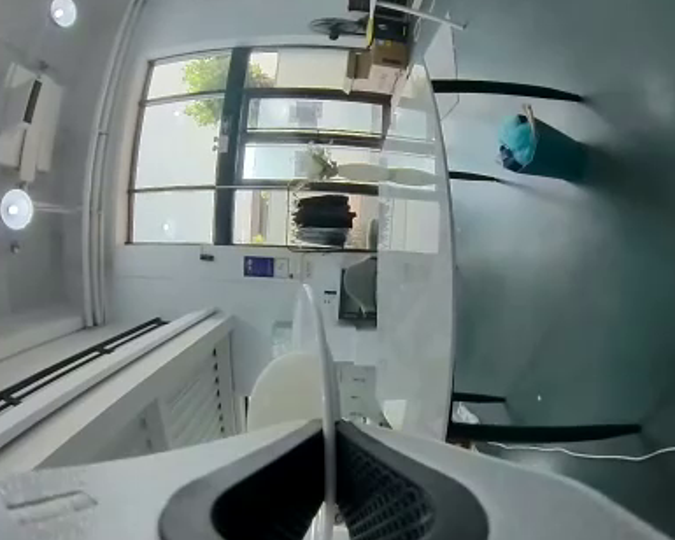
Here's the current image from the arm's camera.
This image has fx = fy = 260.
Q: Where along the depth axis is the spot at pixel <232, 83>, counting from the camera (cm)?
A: 384.2
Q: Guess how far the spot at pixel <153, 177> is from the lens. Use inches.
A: 156.3
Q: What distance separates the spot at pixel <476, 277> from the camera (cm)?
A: 158.4
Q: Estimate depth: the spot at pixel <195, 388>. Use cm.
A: 313.4
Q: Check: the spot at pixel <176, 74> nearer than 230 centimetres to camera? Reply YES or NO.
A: NO.
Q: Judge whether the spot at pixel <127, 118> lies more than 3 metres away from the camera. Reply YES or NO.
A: YES.
